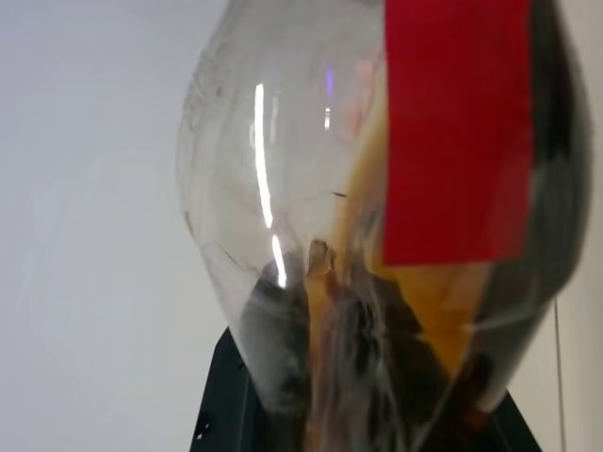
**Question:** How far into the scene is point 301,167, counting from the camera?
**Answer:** 18.9 cm

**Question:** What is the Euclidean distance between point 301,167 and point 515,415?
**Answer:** 14.2 cm

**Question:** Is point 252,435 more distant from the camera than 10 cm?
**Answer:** nope

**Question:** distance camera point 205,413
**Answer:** 6.4 cm

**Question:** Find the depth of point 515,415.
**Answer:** 7.1 cm

